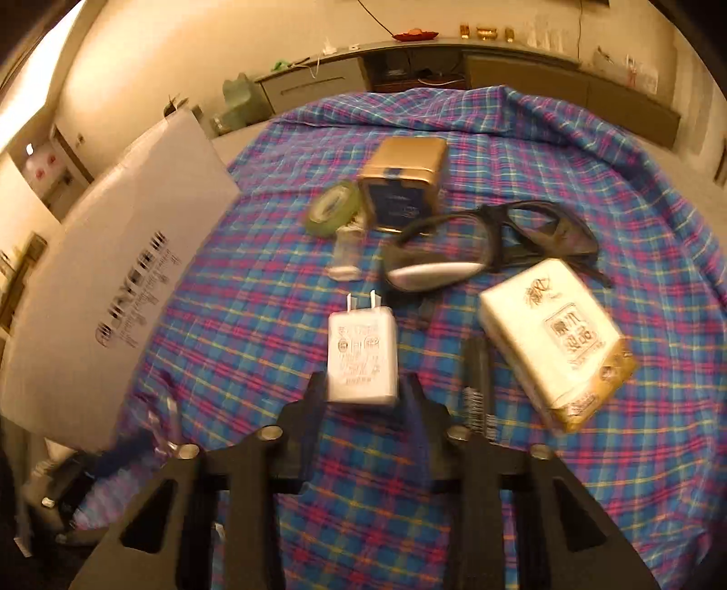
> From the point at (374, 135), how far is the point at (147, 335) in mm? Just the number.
299
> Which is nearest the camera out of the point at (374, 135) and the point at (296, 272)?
point at (296, 272)
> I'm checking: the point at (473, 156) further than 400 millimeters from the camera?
No
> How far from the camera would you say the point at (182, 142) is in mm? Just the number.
175
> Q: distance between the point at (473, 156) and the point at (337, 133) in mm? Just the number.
169
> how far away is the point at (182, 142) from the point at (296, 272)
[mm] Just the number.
166
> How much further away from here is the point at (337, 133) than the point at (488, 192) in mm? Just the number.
108
